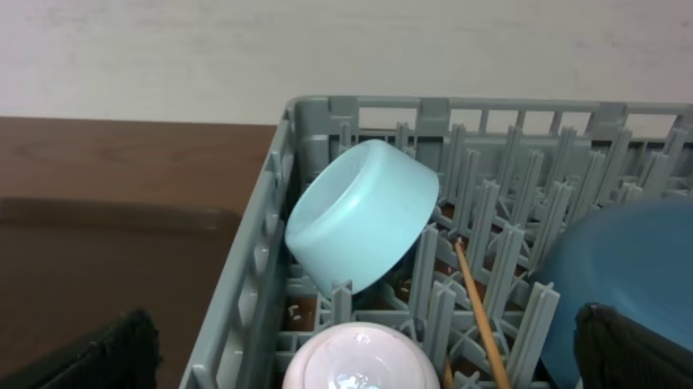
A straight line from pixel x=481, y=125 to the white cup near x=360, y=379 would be 13.9 inches long.
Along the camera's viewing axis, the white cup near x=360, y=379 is 6.0 inches out.
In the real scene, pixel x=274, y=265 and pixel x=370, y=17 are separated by 14.9 inches, point to point.
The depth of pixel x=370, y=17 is 21.2 inches.
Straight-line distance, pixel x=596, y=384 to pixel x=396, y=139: 14.7 inches.
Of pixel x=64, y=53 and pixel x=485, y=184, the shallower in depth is pixel x=485, y=184.
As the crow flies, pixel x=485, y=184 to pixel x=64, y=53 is 23.3 inches.
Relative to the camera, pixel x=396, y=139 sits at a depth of 17.6 inches.
